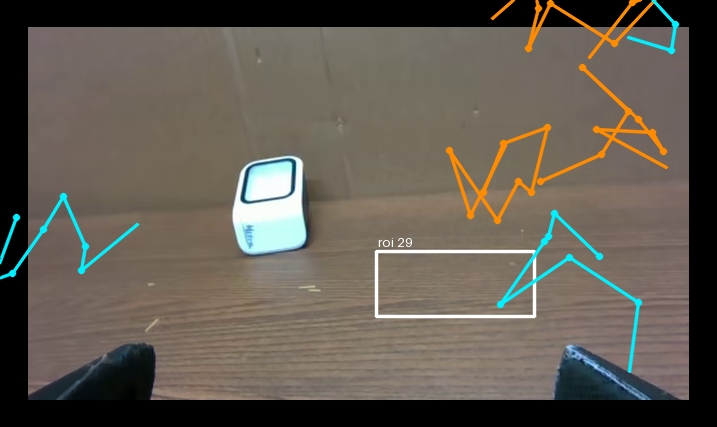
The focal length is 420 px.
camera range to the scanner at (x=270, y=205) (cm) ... 52.2
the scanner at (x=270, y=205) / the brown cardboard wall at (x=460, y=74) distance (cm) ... 30.2
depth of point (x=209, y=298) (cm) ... 46.5
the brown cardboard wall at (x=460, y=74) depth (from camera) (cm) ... 55.4
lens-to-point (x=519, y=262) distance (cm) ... 44.1
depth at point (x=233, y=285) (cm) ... 48.2
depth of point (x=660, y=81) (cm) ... 51.2
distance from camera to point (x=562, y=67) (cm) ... 52.7
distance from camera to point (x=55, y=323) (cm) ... 46.4
